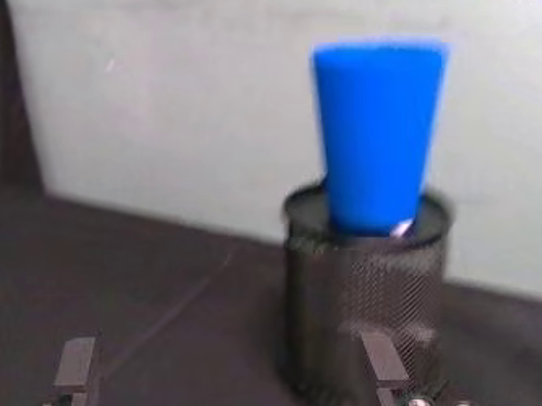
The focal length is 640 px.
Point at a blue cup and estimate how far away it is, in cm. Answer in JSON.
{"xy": [378, 88], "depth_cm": 28.0}
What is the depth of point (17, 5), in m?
1.013
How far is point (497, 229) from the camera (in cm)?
68.2
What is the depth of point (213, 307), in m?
0.422
